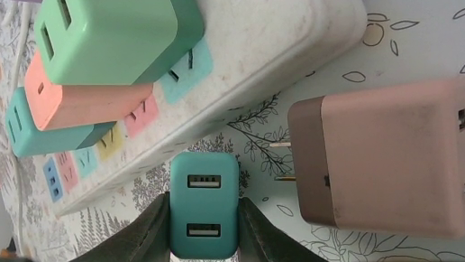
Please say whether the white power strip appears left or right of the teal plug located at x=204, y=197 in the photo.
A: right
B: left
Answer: A
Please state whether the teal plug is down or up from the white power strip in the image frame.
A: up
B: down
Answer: B
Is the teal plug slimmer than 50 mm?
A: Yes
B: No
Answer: A
